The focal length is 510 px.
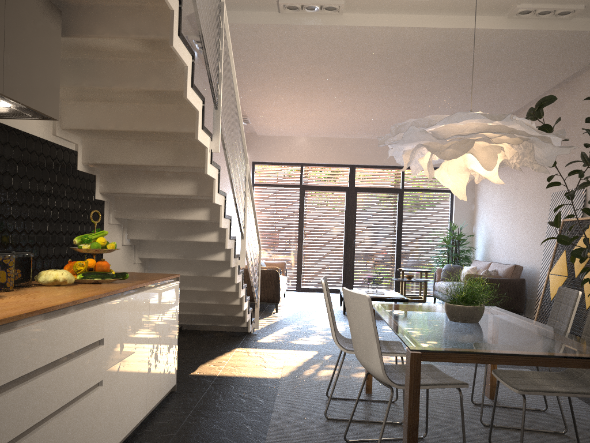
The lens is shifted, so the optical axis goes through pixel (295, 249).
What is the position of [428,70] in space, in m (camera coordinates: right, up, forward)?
(1.73, 2.31, 6.59)

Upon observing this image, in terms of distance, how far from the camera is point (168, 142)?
3430 millimetres

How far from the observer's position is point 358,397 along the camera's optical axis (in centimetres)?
296

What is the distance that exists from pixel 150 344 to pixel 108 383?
66cm

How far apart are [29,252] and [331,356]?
332cm

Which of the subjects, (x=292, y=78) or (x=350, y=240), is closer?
(x=292, y=78)

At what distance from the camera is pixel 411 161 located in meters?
3.08

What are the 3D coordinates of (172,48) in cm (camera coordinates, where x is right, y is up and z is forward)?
(-61, 99, 253)

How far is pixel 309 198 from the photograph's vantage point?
38.1ft

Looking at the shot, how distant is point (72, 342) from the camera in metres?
2.16

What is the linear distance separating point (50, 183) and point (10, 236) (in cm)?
51

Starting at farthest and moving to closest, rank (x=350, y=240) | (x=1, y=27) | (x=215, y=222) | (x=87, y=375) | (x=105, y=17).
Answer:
(x=350, y=240) > (x=215, y=222) > (x=105, y=17) > (x=87, y=375) > (x=1, y=27)

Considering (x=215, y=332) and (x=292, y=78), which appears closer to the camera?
(x=215, y=332)

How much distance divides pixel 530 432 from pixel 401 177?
879 centimetres

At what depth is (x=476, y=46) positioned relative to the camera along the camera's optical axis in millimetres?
5730

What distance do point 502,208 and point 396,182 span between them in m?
2.61

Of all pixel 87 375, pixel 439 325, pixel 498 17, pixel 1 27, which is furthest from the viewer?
pixel 498 17

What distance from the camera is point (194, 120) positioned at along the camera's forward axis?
3.13m

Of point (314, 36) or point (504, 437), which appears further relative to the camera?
point (314, 36)

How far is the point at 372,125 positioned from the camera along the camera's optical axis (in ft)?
32.1

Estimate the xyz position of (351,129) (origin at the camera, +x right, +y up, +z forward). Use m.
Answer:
(1.14, 2.40, 10.21)

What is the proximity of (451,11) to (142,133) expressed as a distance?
3.63 m

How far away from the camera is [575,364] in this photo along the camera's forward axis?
2276 mm
